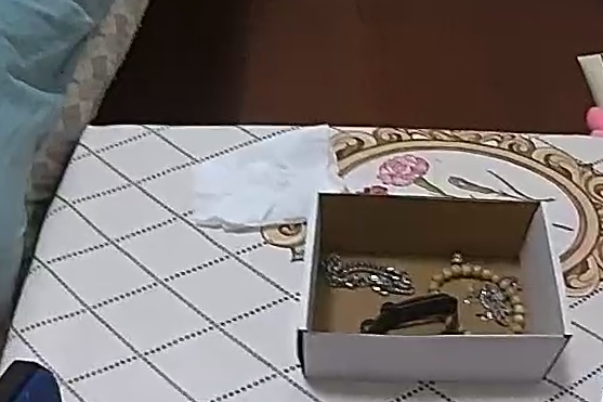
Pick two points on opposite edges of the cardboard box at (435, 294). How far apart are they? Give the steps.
Physical span ≈ 13.8 cm
Endpoints: (432, 380), (440, 197)
Span in the image = √((440 − 432)² + (380 − 197)²) = 183 px
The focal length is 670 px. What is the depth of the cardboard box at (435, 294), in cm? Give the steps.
Distance = focal length × physical span ÷ span in the image = 670 × 13.8 ÷ 183 = 50.5 cm
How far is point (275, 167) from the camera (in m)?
0.60
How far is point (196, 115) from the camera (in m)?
1.32
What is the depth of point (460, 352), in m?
0.43
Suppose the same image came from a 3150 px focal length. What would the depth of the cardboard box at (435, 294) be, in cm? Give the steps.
Distance = focal length × physical span ÷ span in the image = 3150 × 13.8 ÷ 183 = 237.5 cm
